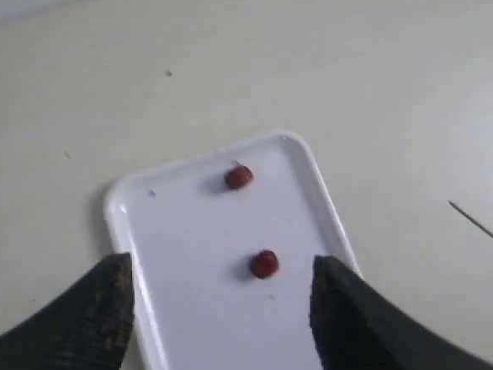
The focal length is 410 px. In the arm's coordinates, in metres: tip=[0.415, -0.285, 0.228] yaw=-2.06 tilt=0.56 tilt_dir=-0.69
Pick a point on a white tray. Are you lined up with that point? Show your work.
White tray: at (222, 332)
Where the gripper would land: (188, 262)
Offset right in the image ~ 0.030 m
Offset up in the image ~ -0.058 m
Image right, in the arm's axes = (cos(yaw), sin(yaw)) = (cos(-2.06), sin(-2.06)) = (-0.470, -0.883)
Image up, in the arm's axes = (-sin(yaw), cos(yaw)) = (0.883, -0.470)
Move = offset right * image right + offset up * image up = 0.030 * (-0.470, -0.883) + (-0.058) * (0.883, -0.470) = (-0.065, 0.001) m
Goal = tip + move = (0.415, -0.285) + (-0.065, 0.001) = (0.350, -0.284) m
Distance to move = sqrt((-0.065)**2 + 0.001**2) = 0.065 m
Lined up (within 0.02 m)? 0.065 >= 0.02, so no
